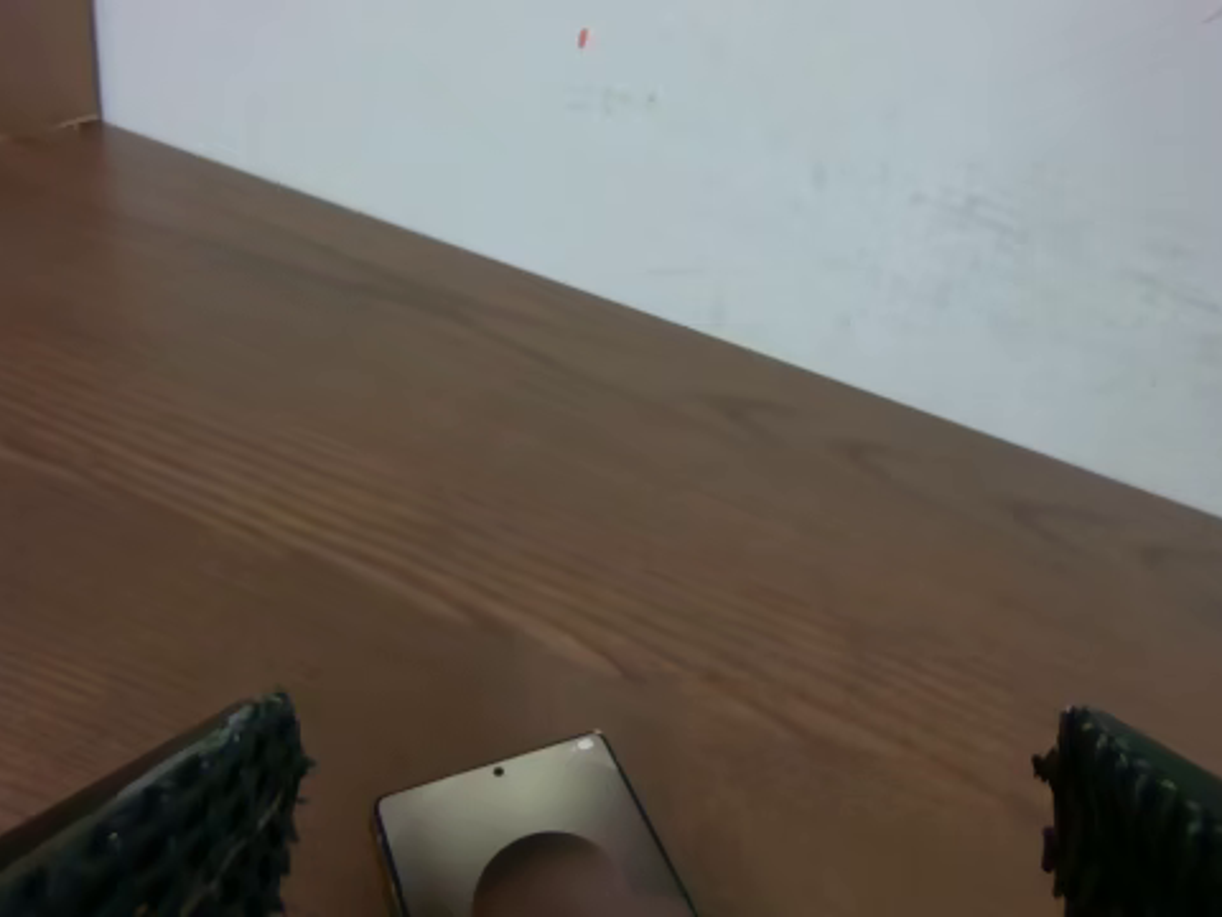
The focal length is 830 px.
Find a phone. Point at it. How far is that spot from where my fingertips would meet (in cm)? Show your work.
Where the fingertips would meet: at (685, 752), depth: about 9.5 cm
Phone: at (520, 839), depth: about 24.1 cm
Forward = object depth - fingertip depth = 24.1 - 9.5 = 14.6 cm
Right of the fingertips: about -5.0 cm
Down from the fingertips: about 7.7 cm
Straight-line distance = sqrt(forward^2 + right^2 + down^2) = sqrt(14.6^2 + (-5.0)^2 + 7.7^2) = 17.2 cm
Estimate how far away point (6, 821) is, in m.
0.217
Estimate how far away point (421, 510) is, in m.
0.363
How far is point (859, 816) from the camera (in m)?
0.298
